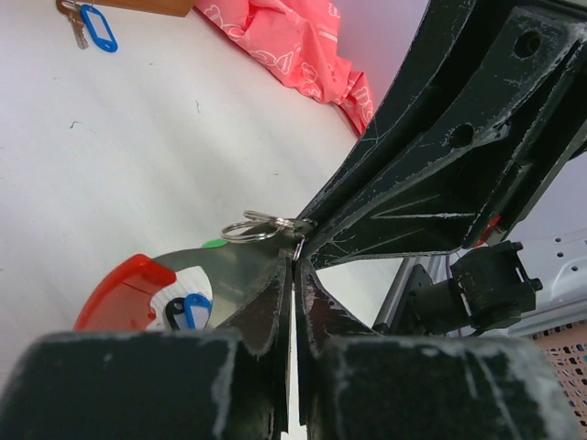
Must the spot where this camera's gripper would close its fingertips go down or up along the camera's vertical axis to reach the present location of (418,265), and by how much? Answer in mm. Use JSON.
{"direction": "down", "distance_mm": 52}

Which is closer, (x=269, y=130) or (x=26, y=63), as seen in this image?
(x=26, y=63)

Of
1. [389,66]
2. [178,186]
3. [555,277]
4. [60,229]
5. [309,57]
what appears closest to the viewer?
[60,229]

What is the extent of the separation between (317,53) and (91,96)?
0.35m

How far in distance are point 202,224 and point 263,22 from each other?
307 millimetres

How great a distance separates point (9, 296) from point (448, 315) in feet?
1.39

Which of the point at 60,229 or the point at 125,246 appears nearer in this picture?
the point at 60,229

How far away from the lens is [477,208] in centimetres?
15.2

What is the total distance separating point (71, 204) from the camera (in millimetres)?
230

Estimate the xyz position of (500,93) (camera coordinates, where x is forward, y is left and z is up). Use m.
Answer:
(0.114, -0.065, 0.040)

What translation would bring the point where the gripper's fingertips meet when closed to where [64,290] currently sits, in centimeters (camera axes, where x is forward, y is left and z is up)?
(5.5, 13.3, -2.2)

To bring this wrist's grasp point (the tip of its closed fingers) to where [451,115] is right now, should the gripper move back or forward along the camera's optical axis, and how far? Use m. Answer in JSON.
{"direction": "back", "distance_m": 0.023}

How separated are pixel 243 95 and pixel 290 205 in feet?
0.51

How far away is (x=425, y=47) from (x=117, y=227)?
0.715 feet

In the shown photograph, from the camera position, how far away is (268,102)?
18.98 inches

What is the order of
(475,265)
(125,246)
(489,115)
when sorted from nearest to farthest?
(489,115) < (125,246) < (475,265)

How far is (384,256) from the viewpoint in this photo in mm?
166

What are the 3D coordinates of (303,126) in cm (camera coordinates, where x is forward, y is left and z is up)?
(52.2, -0.6, 13.6)

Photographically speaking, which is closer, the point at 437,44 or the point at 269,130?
the point at 437,44

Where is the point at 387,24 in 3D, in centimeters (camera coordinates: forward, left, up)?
(64.4, -16.0, 35.4)

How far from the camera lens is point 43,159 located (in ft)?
0.76

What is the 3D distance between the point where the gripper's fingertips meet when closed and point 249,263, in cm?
2.6

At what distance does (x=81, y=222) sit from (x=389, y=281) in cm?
37.8

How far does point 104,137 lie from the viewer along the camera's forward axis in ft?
0.90

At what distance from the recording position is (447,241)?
168 millimetres

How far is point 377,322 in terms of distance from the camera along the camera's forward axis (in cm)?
41.7

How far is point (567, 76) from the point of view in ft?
0.38
